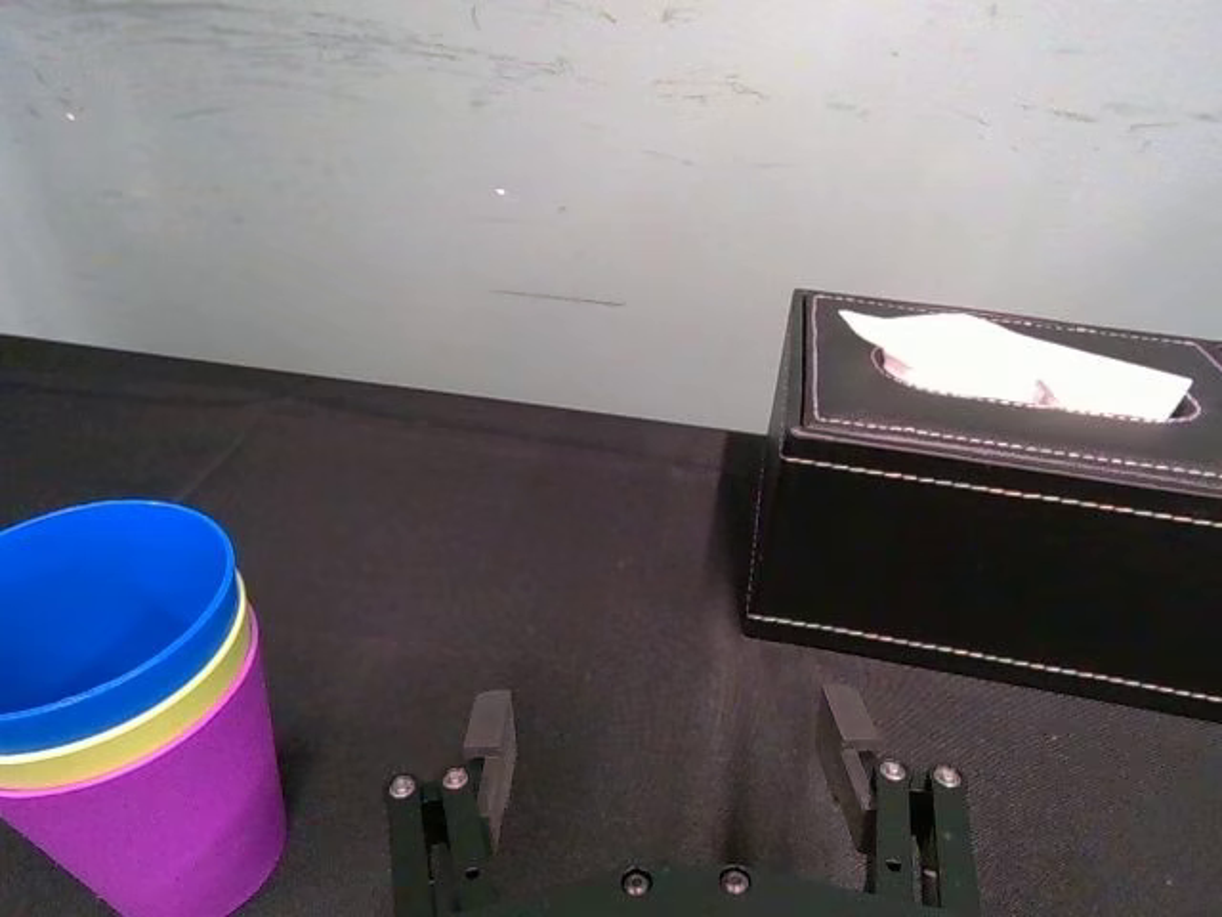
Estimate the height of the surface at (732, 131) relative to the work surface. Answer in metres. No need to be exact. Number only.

0.10

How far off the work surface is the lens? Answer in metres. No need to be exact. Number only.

0.22

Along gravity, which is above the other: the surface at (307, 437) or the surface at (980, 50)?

surface at (980, 50)

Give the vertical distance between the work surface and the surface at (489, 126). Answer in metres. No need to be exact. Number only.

0.09

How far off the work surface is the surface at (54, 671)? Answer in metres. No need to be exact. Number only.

0.07

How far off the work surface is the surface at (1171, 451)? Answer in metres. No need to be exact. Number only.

0.09

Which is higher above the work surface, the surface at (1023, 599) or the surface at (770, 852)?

surface at (1023, 599)

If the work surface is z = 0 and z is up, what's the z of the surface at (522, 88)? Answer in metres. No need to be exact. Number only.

0.12

